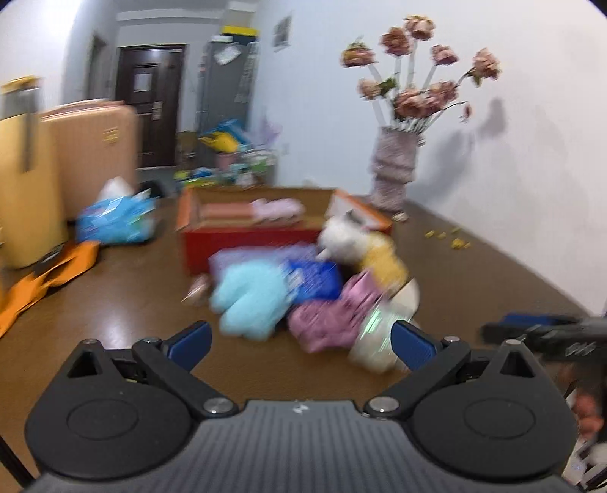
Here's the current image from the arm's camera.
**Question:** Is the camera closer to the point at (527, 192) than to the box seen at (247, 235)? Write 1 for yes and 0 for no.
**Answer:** 0

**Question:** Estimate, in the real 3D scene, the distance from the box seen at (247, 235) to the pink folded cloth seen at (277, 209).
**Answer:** 0.194 m.

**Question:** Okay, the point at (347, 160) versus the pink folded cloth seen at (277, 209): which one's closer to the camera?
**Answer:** The pink folded cloth seen at (277, 209).

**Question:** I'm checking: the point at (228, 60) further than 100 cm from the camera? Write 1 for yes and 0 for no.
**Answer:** 1

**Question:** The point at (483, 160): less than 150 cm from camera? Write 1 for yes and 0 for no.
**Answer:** 1

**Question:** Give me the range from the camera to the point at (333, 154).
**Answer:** 1.448 m.

